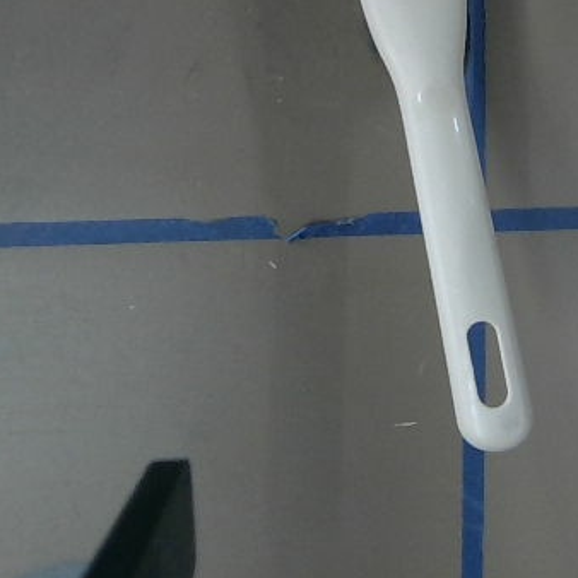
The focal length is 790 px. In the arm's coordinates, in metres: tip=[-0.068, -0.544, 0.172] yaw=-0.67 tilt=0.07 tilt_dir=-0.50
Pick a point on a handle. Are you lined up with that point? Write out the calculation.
Handle: at (460, 238)
Where the gripper would land: (370, 291)
Gap right in the image ≈ 0.025 m
Gap up in the image ≈ 0.033 m
Image right, in the arm's axes = (cos(yaw), sin(yaw)) = (cos(-0.67), sin(-0.67)) = (0.784, -0.621)
Image up, in the arm's axes = (-sin(yaw), cos(yaw)) = (0.621, 0.784)
Move = gap right * image right + gap up * image up = 0.025 * (0.784, -0.621) + 0.033 * (0.621, 0.784) = (0.040, 0.010) m
Target = tip + move = (-0.068, -0.544) + (0.040, 0.010) = (-0.028, -0.534) m
Length of the move = sqrt(0.040^2 + 0.010^2) = 0.041 m
Lined up (within 0.02 m)? 0.041 >= 0.02, so no
